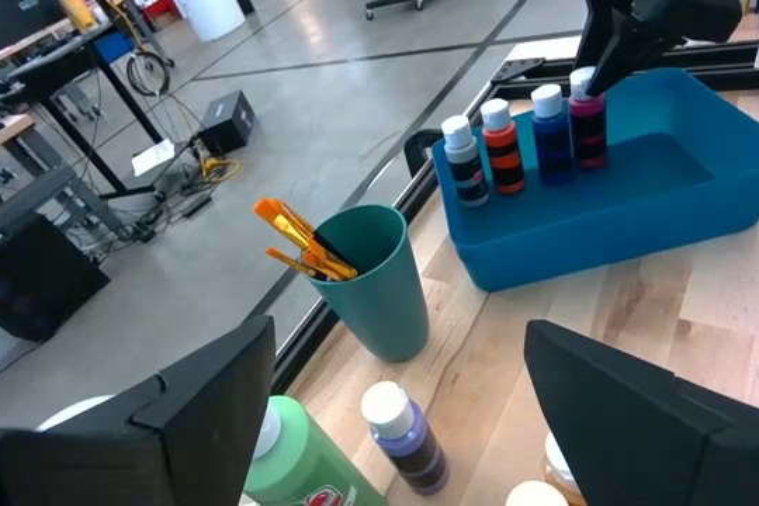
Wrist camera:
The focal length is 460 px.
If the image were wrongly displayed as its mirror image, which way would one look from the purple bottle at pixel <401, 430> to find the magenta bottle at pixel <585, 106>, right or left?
left
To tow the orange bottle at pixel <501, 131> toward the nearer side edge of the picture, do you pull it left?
no
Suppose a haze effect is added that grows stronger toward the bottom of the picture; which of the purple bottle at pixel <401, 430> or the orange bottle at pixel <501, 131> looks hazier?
the purple bottle
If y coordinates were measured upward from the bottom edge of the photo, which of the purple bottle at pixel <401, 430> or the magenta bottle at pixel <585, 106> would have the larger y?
the magenta bottle
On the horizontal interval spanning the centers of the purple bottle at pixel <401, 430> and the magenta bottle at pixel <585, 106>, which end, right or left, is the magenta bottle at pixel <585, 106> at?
right
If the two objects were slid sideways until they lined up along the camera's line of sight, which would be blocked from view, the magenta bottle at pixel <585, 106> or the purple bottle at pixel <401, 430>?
the magenta bottle
